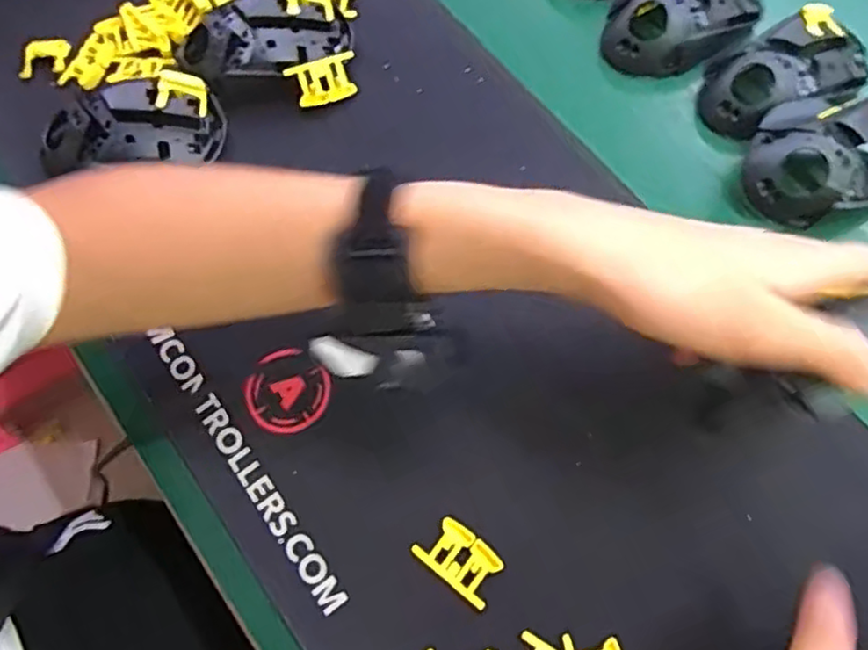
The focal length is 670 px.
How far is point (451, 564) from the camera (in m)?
0.33
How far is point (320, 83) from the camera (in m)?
0.42
